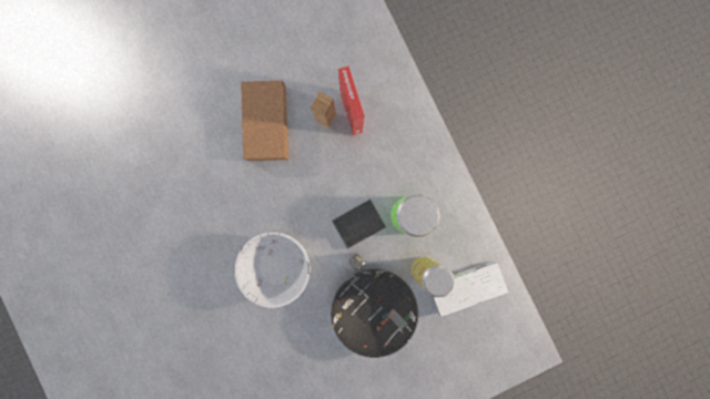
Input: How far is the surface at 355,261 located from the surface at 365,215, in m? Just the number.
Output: 0.102
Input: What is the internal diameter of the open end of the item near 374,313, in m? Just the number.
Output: 0.157
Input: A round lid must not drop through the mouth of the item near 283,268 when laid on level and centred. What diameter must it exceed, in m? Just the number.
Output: 0.127
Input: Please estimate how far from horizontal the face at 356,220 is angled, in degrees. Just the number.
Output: 0
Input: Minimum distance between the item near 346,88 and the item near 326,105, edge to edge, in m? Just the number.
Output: 0.020
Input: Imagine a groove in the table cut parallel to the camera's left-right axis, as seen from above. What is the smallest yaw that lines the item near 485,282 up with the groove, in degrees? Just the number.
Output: 20
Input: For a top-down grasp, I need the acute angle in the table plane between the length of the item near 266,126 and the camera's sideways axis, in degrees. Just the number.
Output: 88
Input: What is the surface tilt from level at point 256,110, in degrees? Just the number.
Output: 0
